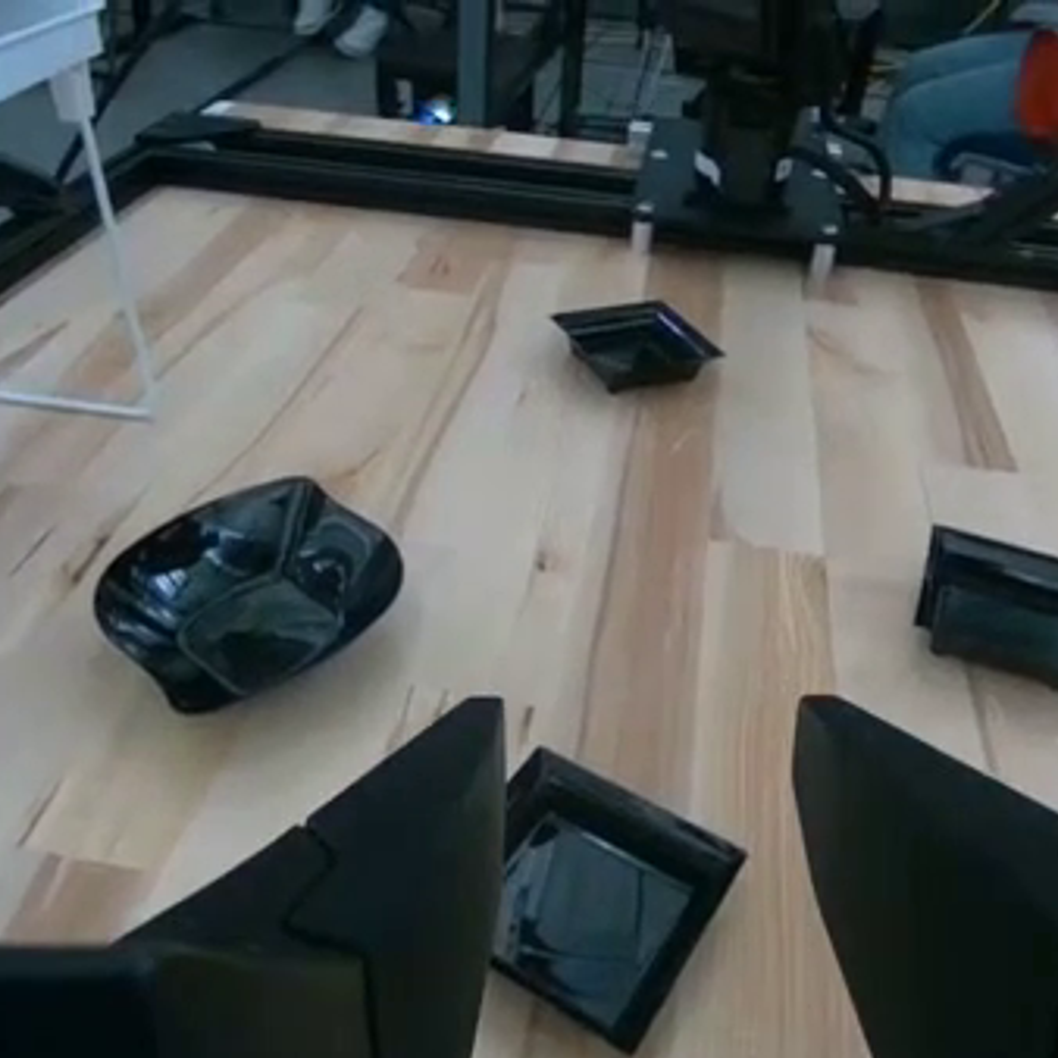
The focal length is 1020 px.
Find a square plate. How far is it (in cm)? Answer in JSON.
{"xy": [605, 893], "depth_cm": 25.0}
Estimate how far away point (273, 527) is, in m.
0.32
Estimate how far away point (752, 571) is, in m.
0.37
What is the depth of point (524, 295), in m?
0.54
